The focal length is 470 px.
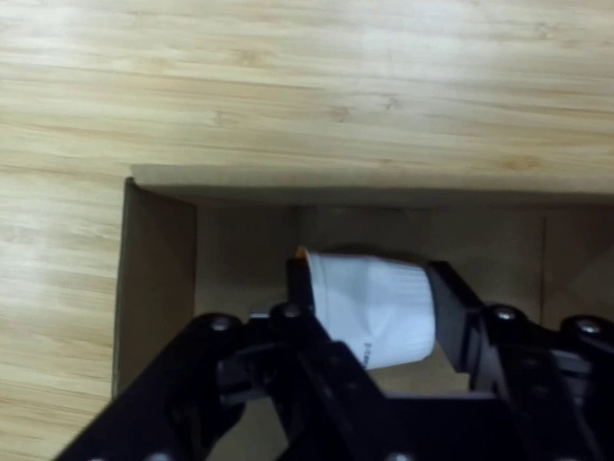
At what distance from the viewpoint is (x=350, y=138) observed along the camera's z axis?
199mm

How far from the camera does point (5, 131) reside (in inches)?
8.18

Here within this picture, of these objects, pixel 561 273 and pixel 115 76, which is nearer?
pixel 561 273

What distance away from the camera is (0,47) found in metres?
0.209

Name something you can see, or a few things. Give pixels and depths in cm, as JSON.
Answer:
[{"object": "cardboard box", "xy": [158, 275], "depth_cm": 15.8}, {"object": "white paper cup", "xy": [375, 307], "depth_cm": 15.7}]

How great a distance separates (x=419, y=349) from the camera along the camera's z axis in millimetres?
163

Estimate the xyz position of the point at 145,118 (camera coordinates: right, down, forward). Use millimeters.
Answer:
(-71, -50, 204)

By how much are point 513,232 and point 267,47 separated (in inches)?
5.07

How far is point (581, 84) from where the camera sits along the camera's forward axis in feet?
0.635

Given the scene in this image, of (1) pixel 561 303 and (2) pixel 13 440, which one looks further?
(2) pixel 13 440

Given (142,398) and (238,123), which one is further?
(238,123)

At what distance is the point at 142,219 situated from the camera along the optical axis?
0.468ft

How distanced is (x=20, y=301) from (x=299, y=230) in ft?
0.427

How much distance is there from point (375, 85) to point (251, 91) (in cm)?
5.2

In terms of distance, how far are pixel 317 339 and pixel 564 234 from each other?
127 millimetres

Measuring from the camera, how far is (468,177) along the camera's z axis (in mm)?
123

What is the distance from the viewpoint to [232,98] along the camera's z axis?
20.2cm

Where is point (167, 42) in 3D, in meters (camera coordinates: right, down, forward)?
(-0.061, -0.083, 0.204)
